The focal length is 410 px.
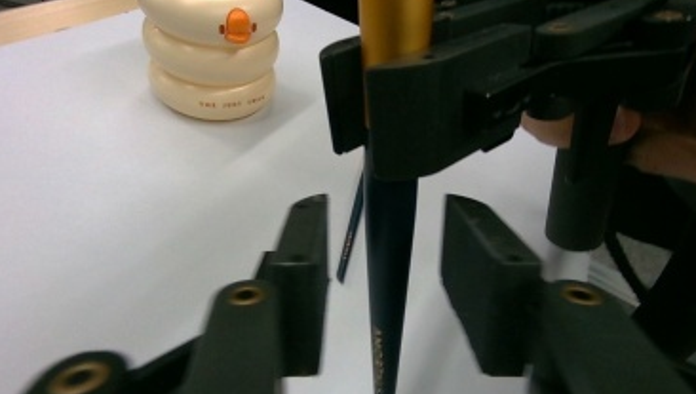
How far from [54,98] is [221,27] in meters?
0.154

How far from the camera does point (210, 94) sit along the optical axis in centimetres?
30.9

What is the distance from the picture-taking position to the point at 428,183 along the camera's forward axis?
1.104ft

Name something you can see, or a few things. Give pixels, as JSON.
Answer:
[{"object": "dark tapered handle", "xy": [388, 286]}]

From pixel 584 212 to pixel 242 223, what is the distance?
0.198 m

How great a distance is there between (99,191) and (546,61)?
0.268 metres

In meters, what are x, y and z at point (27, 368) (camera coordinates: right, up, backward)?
(-0.147, -0.078, -0.188)

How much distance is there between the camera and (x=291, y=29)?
0.470 m

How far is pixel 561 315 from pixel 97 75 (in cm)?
39.3

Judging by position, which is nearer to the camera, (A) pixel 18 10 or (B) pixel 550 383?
(B) pixel 550 383

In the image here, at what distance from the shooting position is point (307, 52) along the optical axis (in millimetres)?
444

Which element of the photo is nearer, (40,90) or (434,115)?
(434,115)

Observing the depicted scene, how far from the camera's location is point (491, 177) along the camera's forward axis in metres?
0.358

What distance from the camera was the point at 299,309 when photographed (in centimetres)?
7.9

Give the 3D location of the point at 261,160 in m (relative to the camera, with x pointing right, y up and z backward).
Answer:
(-0.066, 0.028, -0.316)

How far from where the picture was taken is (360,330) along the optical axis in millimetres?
236

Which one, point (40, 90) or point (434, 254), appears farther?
point (40, 90)

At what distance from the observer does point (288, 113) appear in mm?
362
